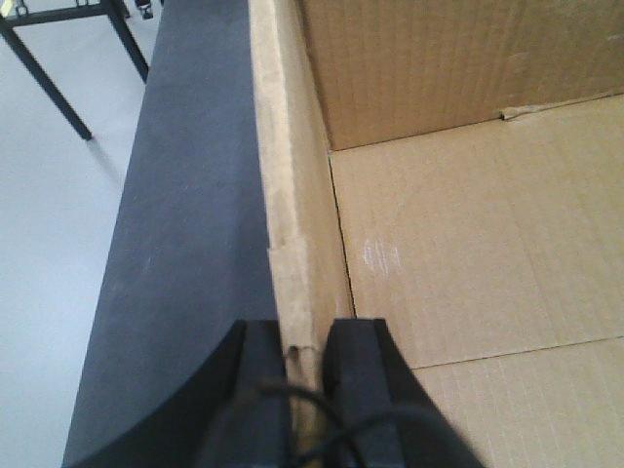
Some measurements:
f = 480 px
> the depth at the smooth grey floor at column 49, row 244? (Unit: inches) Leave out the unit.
79.1
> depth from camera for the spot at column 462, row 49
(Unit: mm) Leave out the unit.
279
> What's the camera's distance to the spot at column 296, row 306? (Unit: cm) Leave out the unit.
9.4
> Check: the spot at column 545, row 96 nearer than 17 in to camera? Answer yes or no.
yes
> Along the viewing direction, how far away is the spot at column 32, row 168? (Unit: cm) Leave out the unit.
224.8
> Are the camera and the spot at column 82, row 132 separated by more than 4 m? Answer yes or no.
no
